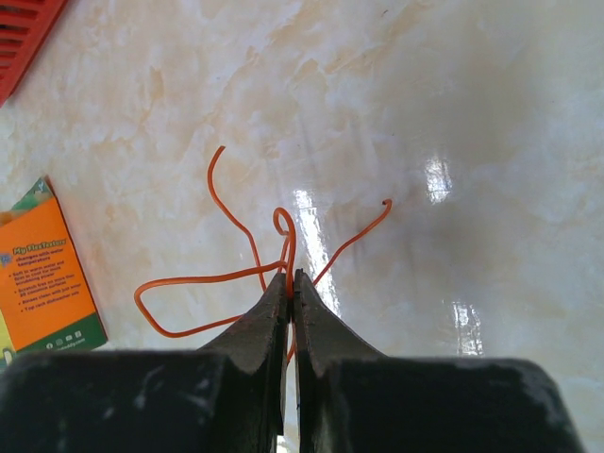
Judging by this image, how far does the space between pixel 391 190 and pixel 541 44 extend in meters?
0.075

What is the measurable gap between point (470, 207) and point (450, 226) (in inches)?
0.44

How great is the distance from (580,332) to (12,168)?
0.467 metres

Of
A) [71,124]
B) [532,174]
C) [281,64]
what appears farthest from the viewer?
[71,124]

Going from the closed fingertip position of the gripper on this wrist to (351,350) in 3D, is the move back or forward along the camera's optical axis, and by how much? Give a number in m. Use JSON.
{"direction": "back", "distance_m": 0.074}

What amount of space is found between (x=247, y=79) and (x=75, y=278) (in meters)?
0.245

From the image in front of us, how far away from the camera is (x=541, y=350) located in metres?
0.148

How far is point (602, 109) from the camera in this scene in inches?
4.85

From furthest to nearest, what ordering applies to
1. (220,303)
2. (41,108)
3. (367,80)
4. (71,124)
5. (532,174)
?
(41,108) > (71,124) > (220,303) > (367,80) > (532,174)

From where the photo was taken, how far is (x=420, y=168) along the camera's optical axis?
0.159 m

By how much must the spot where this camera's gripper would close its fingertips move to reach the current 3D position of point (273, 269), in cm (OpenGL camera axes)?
(-1.3, -0.2, -6.2)

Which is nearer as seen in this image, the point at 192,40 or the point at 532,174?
the point at 532,174

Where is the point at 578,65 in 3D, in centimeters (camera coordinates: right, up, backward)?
(9.4, 5.6, -12.4)

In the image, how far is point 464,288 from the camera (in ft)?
0.521

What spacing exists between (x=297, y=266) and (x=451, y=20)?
0.133 metres

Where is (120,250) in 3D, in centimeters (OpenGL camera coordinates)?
(-14.5, -1.7, -29.3)

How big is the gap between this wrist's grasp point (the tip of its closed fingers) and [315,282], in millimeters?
52

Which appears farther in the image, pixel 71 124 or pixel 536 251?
pixel 71 124

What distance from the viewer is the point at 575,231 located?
5.27 inches

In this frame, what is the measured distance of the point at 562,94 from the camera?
128mm

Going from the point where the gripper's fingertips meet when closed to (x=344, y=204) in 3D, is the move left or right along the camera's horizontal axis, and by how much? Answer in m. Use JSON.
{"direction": "right", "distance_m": 0.025}

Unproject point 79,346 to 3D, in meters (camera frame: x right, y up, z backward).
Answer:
(-0.189, -0.100, -0.311)

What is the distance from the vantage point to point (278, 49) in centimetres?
18.3

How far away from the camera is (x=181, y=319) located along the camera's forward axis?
0.881ft

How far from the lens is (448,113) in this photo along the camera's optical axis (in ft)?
0.487

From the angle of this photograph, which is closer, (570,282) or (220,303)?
(570,282)

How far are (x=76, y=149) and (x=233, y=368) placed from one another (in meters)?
0.325
